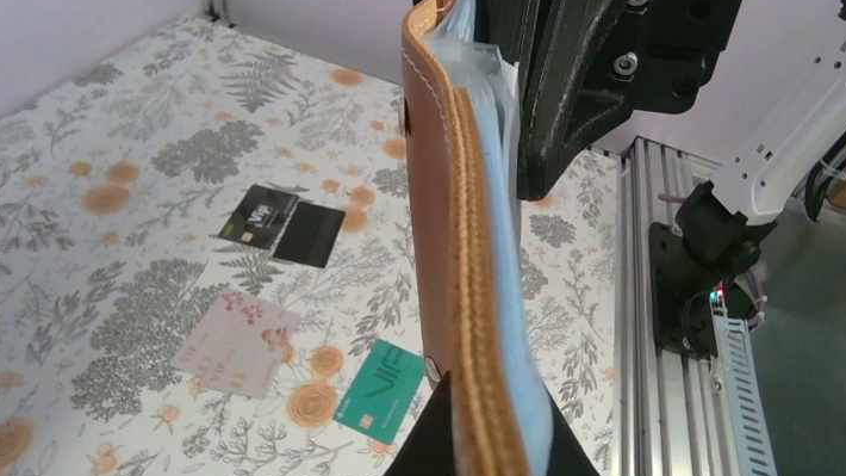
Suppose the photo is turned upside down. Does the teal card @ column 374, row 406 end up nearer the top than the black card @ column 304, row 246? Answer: yes
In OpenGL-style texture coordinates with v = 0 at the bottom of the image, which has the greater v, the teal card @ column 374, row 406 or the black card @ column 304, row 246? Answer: the black card
